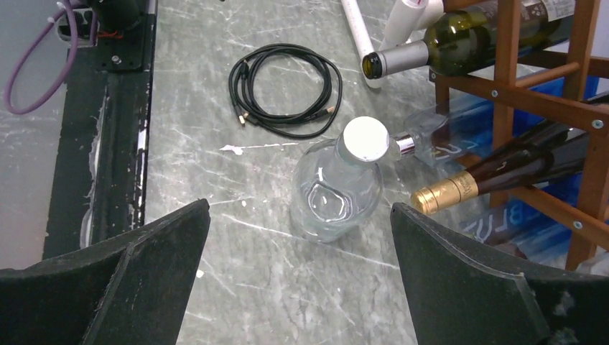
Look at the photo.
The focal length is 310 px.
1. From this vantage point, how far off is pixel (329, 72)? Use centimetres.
50.5
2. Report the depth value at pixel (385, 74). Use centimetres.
34.2
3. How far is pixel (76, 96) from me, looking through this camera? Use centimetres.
46.5
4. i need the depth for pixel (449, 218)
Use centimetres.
45.1
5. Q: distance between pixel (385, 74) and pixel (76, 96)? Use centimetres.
45.2
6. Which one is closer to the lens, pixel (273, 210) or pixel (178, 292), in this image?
pixel (178, 292)
